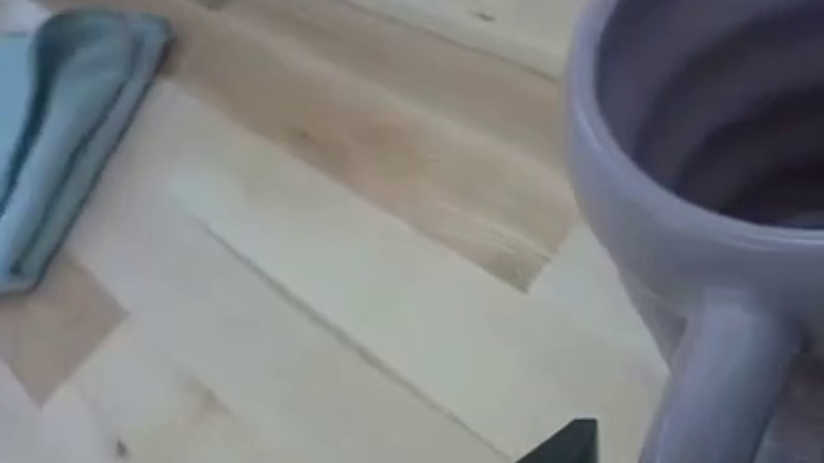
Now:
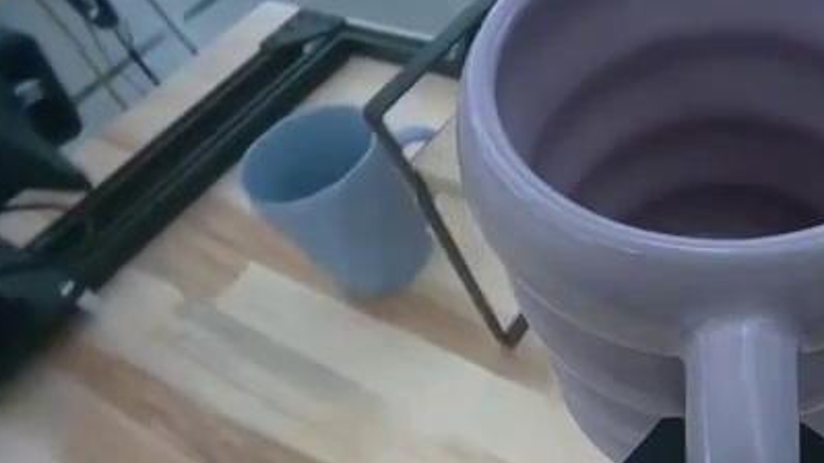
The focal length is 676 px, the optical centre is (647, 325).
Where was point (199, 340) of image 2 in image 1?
out of view
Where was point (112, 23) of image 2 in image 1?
out of view
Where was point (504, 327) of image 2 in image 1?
out of view
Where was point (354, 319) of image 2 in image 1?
out of view
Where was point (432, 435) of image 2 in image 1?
out of view
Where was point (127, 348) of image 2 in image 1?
out of view
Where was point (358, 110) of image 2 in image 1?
out of view
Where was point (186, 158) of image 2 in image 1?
out of view
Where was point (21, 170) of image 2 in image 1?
out of view
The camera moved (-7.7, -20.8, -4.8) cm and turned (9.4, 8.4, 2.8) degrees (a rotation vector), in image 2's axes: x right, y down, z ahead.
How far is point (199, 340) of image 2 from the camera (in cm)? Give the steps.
In image 1: out of view, so can't triangulate
Estimated depth ≈ 46.5 cm
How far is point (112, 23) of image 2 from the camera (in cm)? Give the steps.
In image 1: out of view, so can't triangulate
Estimated depth ≈ 118.7 cm
